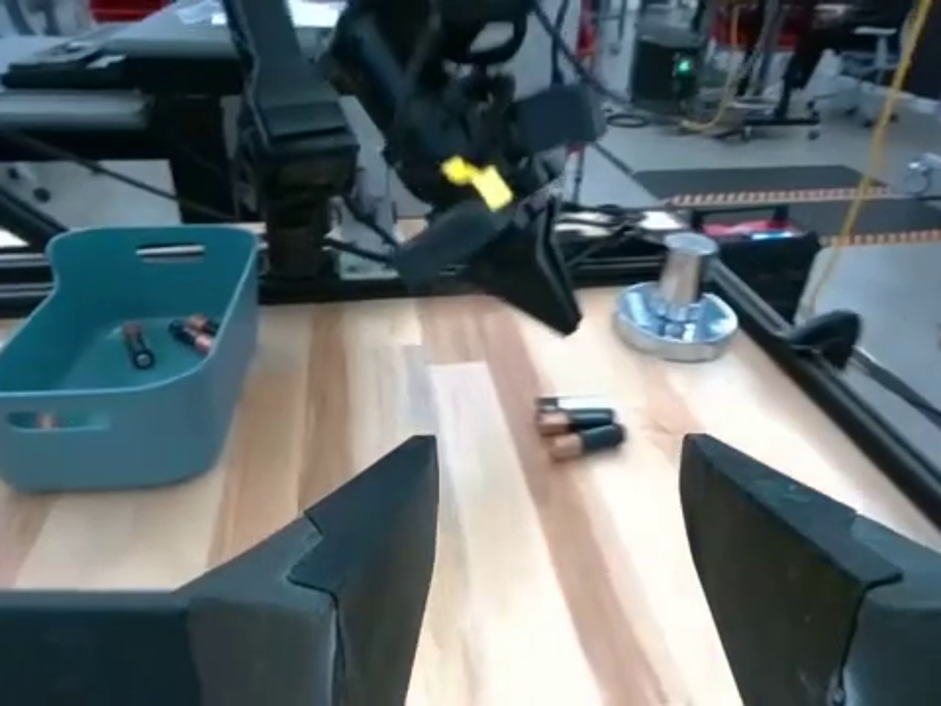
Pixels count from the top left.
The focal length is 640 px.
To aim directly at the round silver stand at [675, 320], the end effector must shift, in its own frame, down.
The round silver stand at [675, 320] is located 42.3 centimeters from the end effector's fingertips.
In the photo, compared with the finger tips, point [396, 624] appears lower.
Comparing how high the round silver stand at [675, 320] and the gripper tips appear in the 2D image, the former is higher.
